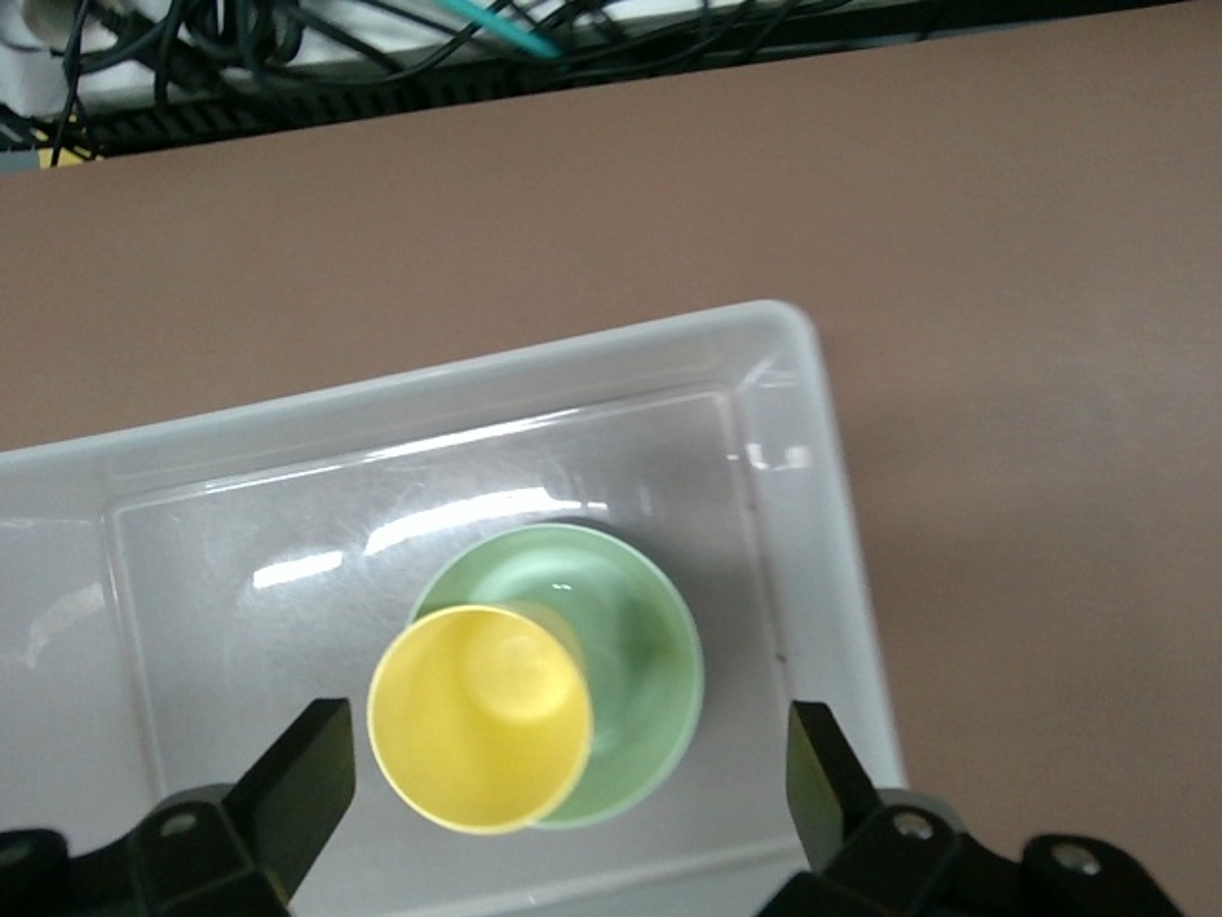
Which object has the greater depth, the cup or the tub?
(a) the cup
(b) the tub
(a) the cup
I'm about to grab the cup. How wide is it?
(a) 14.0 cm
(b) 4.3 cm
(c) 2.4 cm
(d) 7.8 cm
(d) 7.8 cm
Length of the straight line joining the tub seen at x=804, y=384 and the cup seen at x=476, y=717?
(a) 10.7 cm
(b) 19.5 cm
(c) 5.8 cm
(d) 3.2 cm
(b) 19.5 cm
